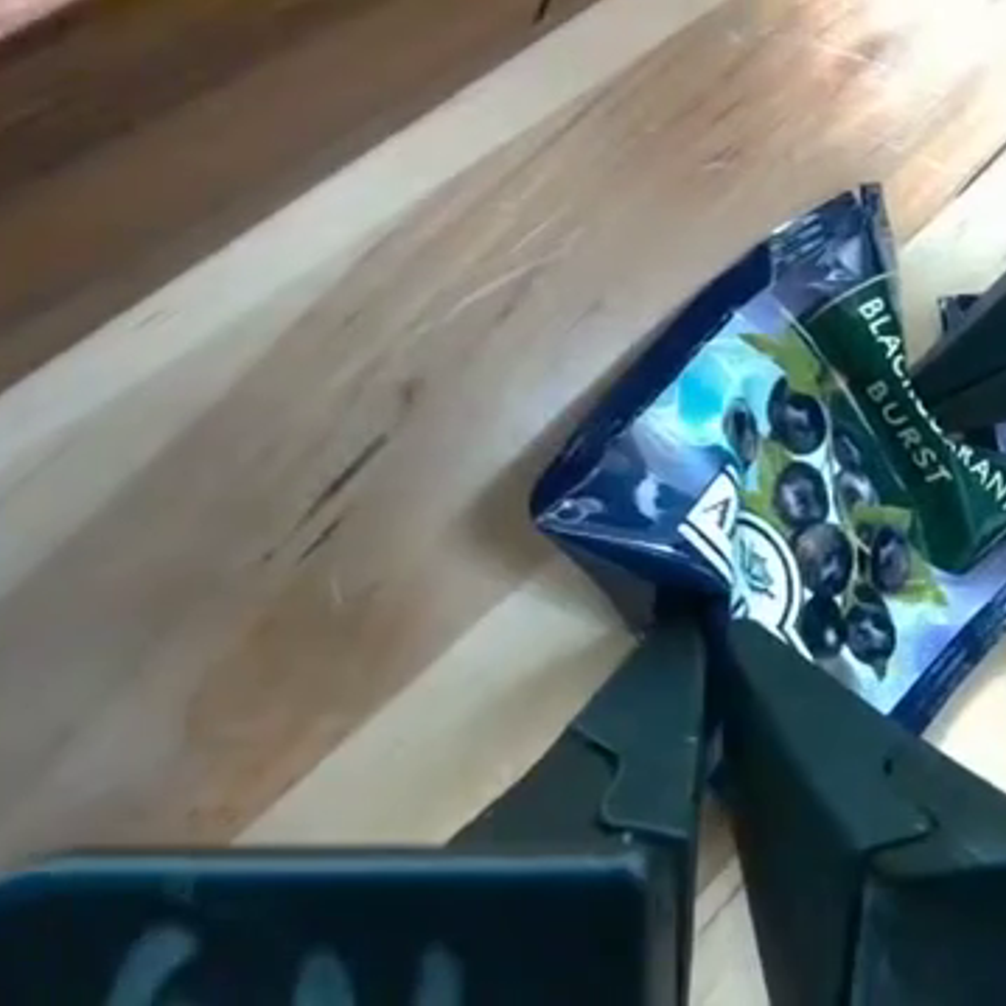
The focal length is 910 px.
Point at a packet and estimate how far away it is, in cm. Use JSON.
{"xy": [760, 483], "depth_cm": 11.4}
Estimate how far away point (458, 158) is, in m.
0.113
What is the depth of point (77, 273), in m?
0.095
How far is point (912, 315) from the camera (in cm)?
13.6
